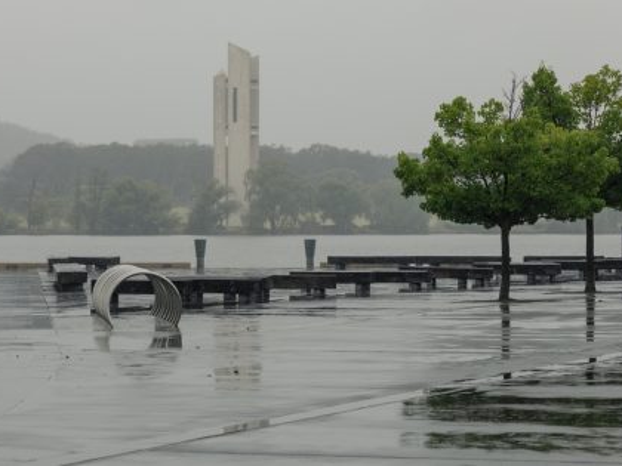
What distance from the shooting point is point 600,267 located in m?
60.1

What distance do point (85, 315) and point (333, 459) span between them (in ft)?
71.1

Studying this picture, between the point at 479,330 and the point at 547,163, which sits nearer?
the point at 479,330

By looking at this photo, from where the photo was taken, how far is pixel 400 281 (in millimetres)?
47572

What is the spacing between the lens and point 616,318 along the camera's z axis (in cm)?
3270

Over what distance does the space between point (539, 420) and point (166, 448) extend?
357 cm

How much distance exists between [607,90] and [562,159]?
317 inches

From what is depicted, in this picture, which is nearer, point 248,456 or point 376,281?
point 248,456

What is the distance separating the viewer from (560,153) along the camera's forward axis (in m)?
42.6

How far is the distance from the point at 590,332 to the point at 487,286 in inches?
922

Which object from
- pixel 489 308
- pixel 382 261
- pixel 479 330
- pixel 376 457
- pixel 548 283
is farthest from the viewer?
pixel 382 261

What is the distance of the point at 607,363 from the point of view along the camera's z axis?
22.2 meters

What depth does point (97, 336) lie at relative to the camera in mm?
28269

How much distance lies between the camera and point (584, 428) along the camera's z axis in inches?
597

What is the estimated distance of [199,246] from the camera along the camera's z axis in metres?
70.4

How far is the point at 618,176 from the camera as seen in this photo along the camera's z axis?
49.2m

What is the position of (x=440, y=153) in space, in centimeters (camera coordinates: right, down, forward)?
(307, -189, 4225)

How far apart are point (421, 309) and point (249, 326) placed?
657 cm

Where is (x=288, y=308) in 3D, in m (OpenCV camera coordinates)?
(-0.49, 1.61, 38.07)

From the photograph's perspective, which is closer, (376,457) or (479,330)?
(376,457)

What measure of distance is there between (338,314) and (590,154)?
11.0 metres

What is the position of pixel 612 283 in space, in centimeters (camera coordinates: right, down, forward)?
(904, 151, 5348)

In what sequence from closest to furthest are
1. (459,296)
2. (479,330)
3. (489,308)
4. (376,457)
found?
(376,457) < (479,330) < (489,308) < (459,296)
